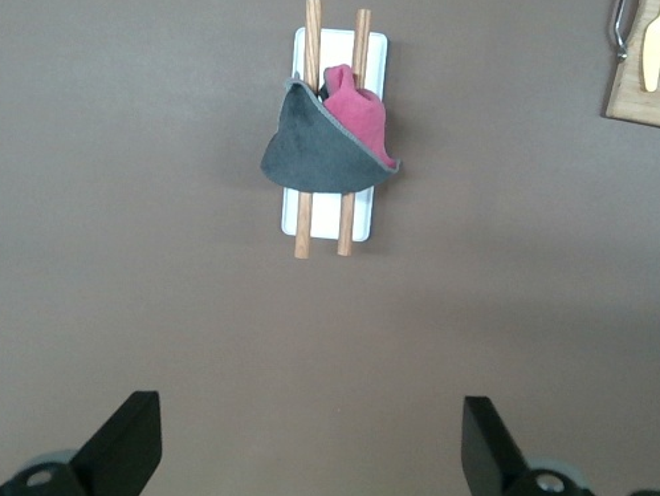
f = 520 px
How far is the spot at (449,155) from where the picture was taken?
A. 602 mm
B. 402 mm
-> A.
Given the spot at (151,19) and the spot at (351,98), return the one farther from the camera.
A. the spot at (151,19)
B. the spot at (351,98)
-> A.
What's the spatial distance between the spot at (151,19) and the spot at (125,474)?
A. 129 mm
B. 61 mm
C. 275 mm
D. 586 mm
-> D.
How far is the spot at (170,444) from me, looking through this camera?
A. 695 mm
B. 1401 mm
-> A.
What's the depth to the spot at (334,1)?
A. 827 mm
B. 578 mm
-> B.
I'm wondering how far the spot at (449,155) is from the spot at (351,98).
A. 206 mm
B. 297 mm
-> A.
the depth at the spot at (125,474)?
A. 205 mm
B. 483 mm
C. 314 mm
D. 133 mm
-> D.
